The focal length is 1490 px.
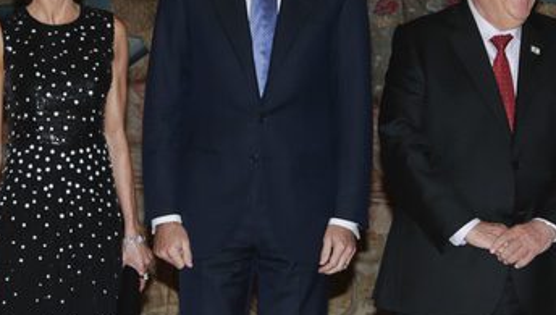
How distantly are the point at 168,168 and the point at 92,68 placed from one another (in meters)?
0.41

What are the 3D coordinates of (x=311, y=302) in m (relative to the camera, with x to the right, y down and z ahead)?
(0.09, 0.38, 3.89)

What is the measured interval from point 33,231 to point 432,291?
1101mm

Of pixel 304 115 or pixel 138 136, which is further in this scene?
pixel 138 136

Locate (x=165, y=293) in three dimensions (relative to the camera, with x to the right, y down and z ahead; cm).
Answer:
(-47, 57, 626)

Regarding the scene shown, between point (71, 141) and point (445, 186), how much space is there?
103 centimetres

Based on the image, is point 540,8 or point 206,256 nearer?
point 206,256

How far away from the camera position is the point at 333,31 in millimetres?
3934

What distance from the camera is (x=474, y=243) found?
3.89 metres

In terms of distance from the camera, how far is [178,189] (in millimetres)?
3955

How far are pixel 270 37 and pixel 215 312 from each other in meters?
0.73

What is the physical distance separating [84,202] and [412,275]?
3.02ft

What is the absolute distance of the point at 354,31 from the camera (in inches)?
155

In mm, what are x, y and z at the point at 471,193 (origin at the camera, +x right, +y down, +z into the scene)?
(505, 93, 3931)

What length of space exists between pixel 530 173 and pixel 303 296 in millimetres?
681

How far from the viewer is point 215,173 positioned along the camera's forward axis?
12.8 feet

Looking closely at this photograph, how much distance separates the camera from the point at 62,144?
13.4ft

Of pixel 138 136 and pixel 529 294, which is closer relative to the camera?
pixel 529 294

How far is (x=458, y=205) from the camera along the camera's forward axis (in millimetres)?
3904

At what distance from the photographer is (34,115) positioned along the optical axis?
13.4 feet

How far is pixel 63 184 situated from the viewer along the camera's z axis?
13.4ft
